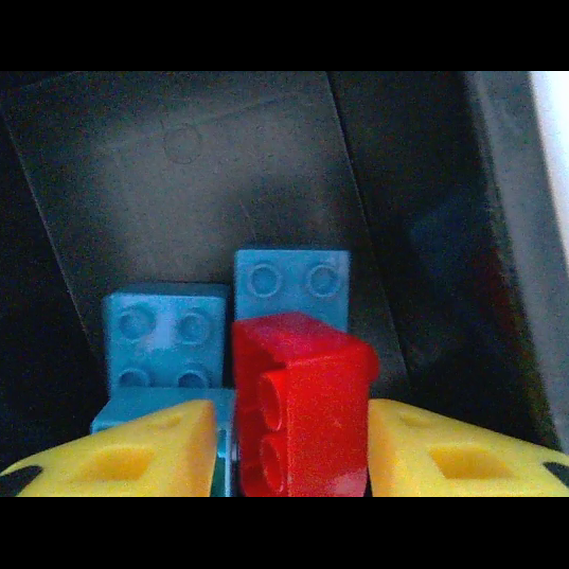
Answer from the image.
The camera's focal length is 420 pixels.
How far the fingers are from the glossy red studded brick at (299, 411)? 0.5in
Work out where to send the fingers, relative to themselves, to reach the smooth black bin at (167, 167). Left: 1.5in; up: 1.7in; forward: 2.4in
